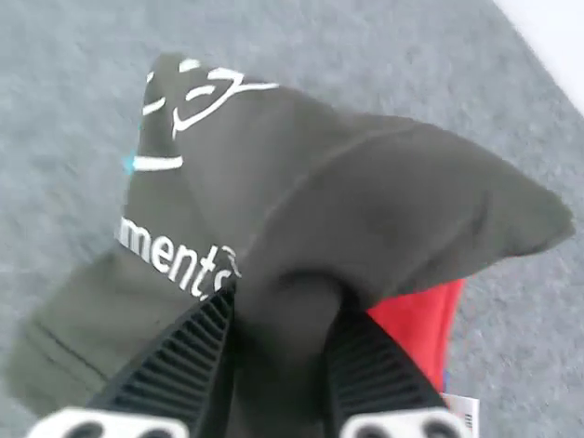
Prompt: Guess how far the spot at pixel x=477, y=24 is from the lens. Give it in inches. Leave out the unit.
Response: 13.8

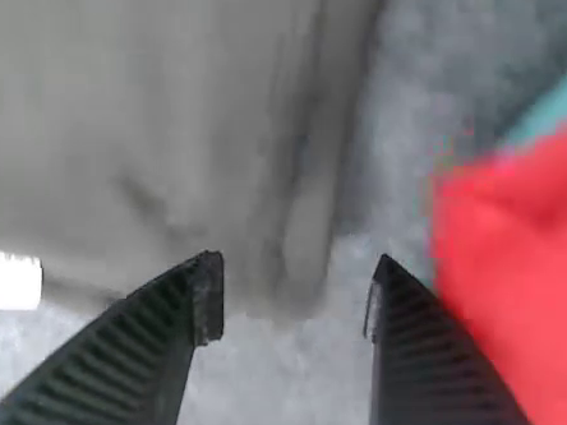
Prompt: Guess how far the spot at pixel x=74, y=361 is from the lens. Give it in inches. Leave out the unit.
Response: 3.7

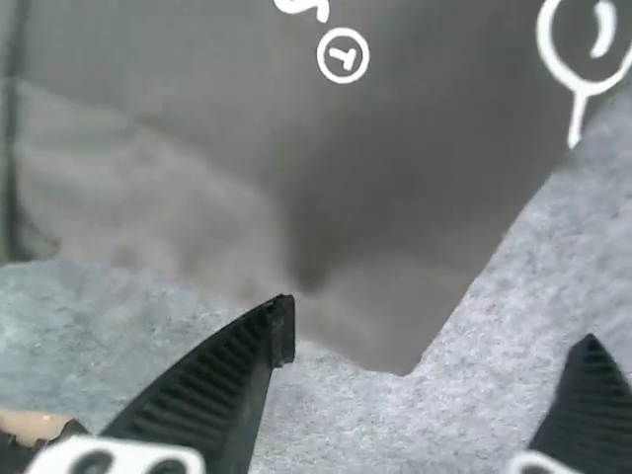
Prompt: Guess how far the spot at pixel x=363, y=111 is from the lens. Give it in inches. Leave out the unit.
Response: 5.3

